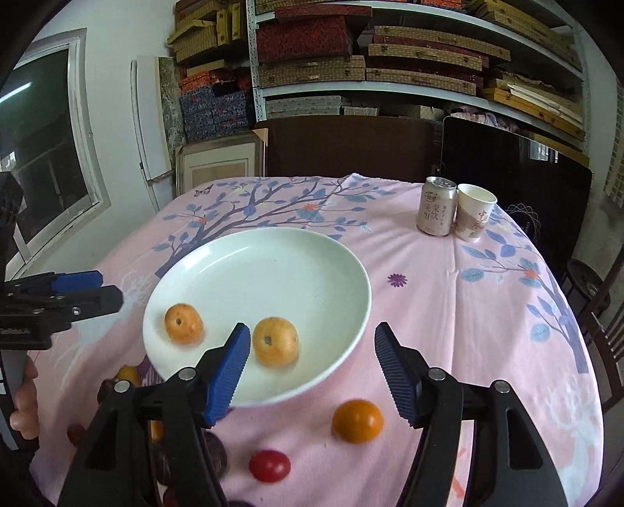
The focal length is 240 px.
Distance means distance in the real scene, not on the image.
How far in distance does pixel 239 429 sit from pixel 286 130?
1.231 metres

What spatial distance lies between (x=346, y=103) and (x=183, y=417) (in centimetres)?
131.2

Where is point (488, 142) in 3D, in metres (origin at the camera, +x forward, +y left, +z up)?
(0.733, -0.758, 0.537)

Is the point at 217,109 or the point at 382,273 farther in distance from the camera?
the point at 217,109

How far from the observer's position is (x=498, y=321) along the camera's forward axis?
21.1 cm

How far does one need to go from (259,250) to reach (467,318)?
0.286 m

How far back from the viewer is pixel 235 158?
3.794 ft

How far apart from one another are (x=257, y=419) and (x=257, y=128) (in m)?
1.290

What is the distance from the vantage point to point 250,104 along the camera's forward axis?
1.096 metres

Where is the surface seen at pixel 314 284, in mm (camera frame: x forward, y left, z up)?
(287, -1, -22)

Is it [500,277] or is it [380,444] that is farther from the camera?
[500,277]

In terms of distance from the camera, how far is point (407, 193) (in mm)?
500

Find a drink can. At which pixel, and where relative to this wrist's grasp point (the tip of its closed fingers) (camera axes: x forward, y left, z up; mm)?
(436,206), offset (212, -194, 132)

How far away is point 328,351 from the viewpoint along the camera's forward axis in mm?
201

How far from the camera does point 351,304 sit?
23.9 centimetres

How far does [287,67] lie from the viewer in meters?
0.860

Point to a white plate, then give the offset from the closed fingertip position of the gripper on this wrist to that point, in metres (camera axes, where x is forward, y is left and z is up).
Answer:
[273,265], offset (0.191, 0.055, 0.037)

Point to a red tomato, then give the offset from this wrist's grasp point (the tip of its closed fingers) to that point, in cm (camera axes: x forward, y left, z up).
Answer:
(270, 465), offset (-0.8, 3.1, -10.1)

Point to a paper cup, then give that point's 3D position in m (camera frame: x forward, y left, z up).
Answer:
(474, 213), at (0.314, -0.255, 0.084)

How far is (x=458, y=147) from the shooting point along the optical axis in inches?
31.75

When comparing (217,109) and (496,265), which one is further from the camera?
(217,109)

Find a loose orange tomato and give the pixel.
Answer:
(358, 420)
